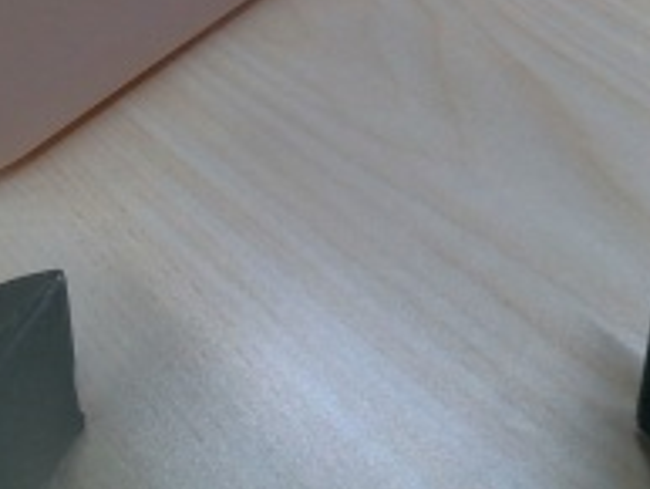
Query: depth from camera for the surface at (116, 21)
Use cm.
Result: 11.9 centimetres
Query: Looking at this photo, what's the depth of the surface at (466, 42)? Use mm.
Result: 141 millimetres
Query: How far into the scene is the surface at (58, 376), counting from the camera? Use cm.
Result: 8.3 centimetres
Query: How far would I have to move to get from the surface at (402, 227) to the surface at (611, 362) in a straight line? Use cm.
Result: 3.7 centimetres
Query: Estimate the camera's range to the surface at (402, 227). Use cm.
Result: 12.0 centimetres
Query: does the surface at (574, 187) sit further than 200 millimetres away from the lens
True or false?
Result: False
